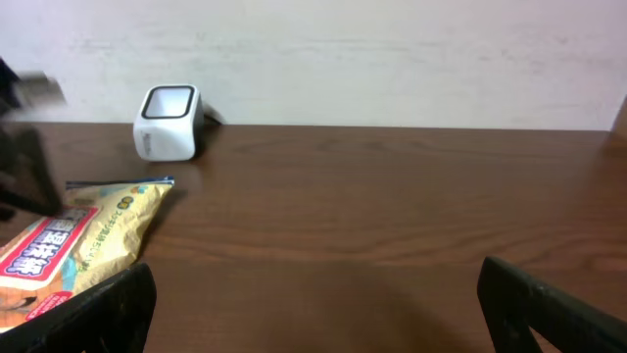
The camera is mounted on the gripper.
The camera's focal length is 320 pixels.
[request] Estimate how far from the lens the spot at pixel (48, 242) is.
[reply] 28.9 cm.
[request] Please tell me the depth of the spot at pixel (603, 274) as seen from the camera.
[reply] 30.0 cm.
[request] The spot at pixel (24, 26) is how far from the camera?
[reply] 51.8 cm.
[request] Who's farther from the camera here, the spot at pixel (137, 313) or the spot at pixel (237, 201)?
[reply] The spot at pixel (237, 201).
[request] For this image, determine the depth of the spot at pixel (579, 323).
[reply] 6.2 cm.
